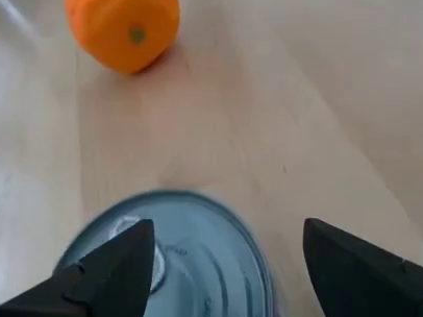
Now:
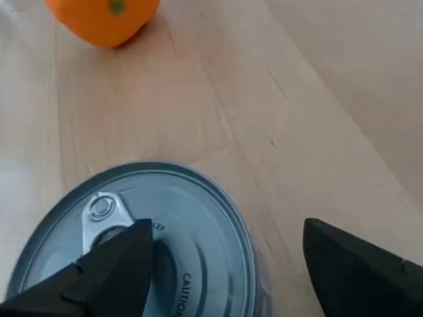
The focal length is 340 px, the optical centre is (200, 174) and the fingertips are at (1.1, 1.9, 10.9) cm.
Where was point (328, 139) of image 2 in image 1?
[336, 166]
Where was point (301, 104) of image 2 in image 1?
[310, 132]
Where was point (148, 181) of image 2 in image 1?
[169, 209]
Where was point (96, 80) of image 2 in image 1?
[116, 105]
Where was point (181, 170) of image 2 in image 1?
[199, 198]
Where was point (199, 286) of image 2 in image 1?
[220, 310]
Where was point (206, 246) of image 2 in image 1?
[225, 270]
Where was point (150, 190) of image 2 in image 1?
[172, 216]
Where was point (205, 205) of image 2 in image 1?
[223, 231]
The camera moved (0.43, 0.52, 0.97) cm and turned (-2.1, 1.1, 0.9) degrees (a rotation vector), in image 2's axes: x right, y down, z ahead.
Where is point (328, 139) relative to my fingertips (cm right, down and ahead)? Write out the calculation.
In image 1: (336, 166)
Lens distortion: small
With the camera's turn undone = (336, 166) rotated by (2.1, -1.1, -0.9) degrees = (328, 152)
Disparity in y = 152 − 139 = 13 px
Pixels from centre = 152 − 174 = -22 px
Depth = (focal length × move down − pixels from centre × move ahead) / disparity = (340 × 0.52 − (-22) × 0.97) / 13 = (176.8 − (-21.34)) / 13 = 198.14 / 13 = 15.2 cm
Right of the camera = (x − centre x) × depth / focal length = (328 − 200) × 15.2 / 340 = 5.7 cm
Down from the camera = (y − centre y) × depth / focal length = (139 − 174) × 15.2 / 340 = -1.6 cm
Offset = (right, down, depth) − fingertips = (5.7, -1.6, 15.2) − (1.1, 1.9, 10.9) = (4.6, -3.5, 4.3) cm
Between the fingers? no
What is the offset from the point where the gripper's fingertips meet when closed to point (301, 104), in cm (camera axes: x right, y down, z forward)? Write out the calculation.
In image 1: (310, 132)
Lens distortion: small
With the camera's turn undone = (310, 132) rotated by (2.1, -1.1, -0.9) degrees = (303, 118)
Disparity in y = 118 − 104 = 14 px
Pixels from centre = 118 − 174 = -56 px
Depth = (focal length × move down − pixels from centre × move ahead) / disparity = (340 × 0.52 − (-56) × 0.97) / 14 = (176.8 − (-54.32)) / 14 = 231.12 / 14 = 16.5 cm
Right of the camera = (x − centre x) × depth / focal length = (301 − 200) × 16.5 / 340 = 4.9 cm
Down from the camera = (y − centre y) × depth / focal length = (104 − 174) × 16.5 / 340 = -3.4 cm
Offset = (right, down, depth) − fingertips = (4.9, -3.4, 16.5) − (1.1, 1.9, 10.9) = (3.8, -5.3, 5.6) cm
Between the fingers? no
